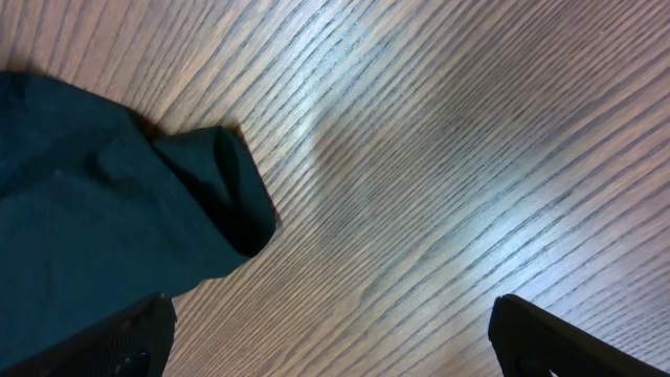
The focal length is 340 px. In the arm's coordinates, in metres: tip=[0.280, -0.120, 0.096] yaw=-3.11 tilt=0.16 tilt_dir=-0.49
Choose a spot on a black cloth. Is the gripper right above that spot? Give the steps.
Black cloth: pixel (138, 215)
Spot straight below the gripper: (359, 186)
Offset right in the image ≈ -0.144 m
Offset up in the image ≈ -0.027 m
Image right, in the arm's axes = (cos(yaw), sin(yaw)) = (cos(-3.11), sin(-3.11)) = (-1.000, -0.032)
Image up, in the arm's axes = (-sin(yaw), cos(yaw)) = (0.032, -1.000)
Move = offset right · image right + offset up · image up = -0.144 · (-1.000, -0.032) + (-0.027) · (0.032, -1.000) = (0.143, 0.032) m
Target = tip + move = (0.280, -0.120) + (0.143, 0.032) = (0.423, -0.088) m
Distance to move = √(0.143² + 0.032²) = 0.147 m
Lined up (within 0.02 m)? 0.147 ≥ 0.02, so no
